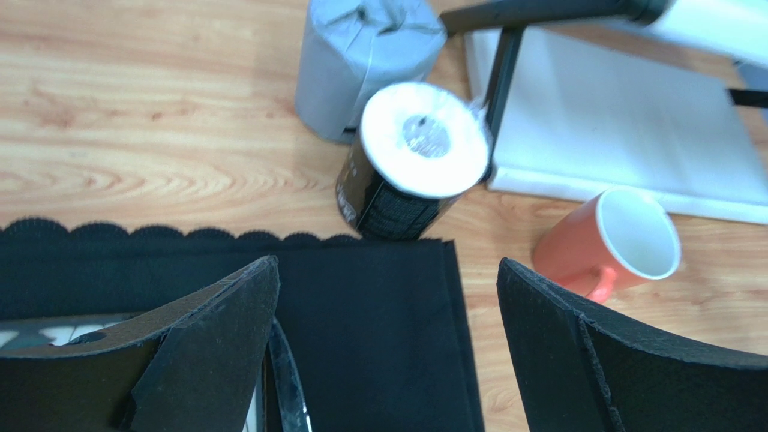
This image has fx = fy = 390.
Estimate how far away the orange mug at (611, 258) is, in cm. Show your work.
Actual size ~ 7.5 cm
Opposite edges: (580, 206), (628, 287)
Size in pixels = sqrt((628 - 580)**2 + (287 - 206)**2) = 94 px
Depth = focal length * actual size / size in pixels = 390 * 7.5 / 94 = 31.1 cm
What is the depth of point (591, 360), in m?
0.081
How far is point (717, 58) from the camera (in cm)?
71.9
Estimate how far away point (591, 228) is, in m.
0.313
